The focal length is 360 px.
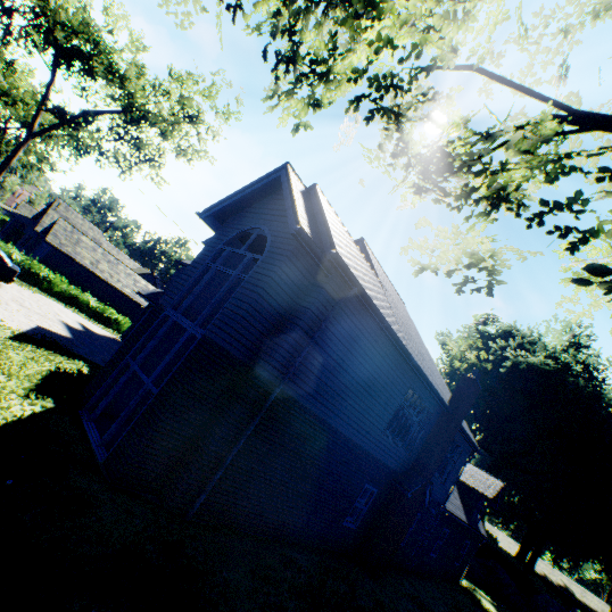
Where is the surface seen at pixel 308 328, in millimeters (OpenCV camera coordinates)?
(88, 577, 9275)

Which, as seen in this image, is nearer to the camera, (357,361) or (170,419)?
(170,419)

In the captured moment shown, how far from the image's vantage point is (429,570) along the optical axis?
19.5 metres

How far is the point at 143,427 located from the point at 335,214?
8.38 m

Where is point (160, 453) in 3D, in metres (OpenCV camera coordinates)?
(-3.19, 3.27, 8.12)

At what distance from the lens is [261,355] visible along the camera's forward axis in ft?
30.0

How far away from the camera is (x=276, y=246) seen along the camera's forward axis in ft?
31.1

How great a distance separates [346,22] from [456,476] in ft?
68.9

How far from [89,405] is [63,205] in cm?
4317

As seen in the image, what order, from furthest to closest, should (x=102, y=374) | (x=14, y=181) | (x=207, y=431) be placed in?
(x=14, y=181)
(x=102, y=374)
(x=207, y=431)

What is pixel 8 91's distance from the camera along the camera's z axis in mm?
32597

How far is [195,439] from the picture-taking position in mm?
8594

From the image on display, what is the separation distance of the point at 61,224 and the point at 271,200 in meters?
31.1

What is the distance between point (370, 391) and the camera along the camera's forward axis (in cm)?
1169

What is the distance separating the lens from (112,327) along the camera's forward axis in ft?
110

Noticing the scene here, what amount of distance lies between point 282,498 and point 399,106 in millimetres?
9969

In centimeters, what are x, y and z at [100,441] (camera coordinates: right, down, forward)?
(-481, 321, 869)

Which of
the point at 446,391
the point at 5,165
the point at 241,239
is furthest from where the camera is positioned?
the point at 5,165

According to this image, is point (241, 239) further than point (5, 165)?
No

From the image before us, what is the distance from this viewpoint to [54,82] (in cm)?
2547

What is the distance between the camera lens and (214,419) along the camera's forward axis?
8735mm

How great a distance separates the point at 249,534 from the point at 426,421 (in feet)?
27.7

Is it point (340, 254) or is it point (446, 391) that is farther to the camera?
point (446, 391)
